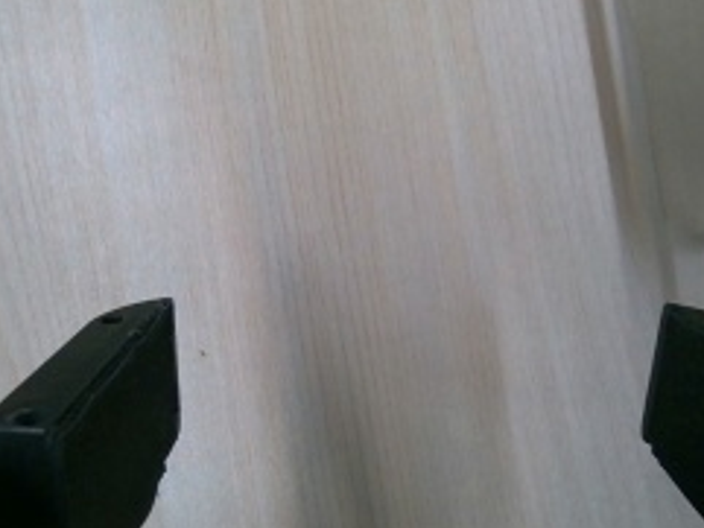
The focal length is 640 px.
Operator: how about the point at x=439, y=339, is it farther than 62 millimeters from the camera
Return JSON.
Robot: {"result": true}
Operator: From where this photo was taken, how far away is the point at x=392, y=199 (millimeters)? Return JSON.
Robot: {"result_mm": 146}
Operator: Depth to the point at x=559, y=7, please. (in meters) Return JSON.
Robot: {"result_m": 0.149}
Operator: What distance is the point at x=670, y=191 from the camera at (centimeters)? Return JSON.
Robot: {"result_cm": 14.7}
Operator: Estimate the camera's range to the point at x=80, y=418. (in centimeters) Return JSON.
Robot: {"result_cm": 6.6}
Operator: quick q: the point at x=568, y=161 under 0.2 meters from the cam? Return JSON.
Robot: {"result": true}
